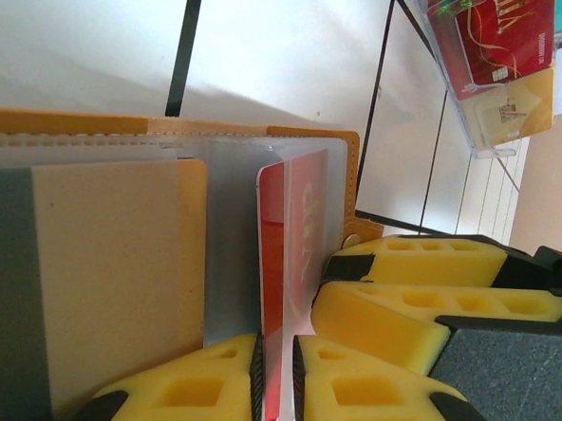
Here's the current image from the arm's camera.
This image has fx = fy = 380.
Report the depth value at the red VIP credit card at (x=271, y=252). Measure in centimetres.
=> 8.6 cm
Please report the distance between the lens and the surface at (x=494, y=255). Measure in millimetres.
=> 131 mm
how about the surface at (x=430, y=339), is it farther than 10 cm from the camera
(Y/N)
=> N
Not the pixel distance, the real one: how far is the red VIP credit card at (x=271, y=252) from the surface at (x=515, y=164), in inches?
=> 22.8 in
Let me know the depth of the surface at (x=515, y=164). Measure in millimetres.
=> 548 mm
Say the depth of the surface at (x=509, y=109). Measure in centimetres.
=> 27.1 cm
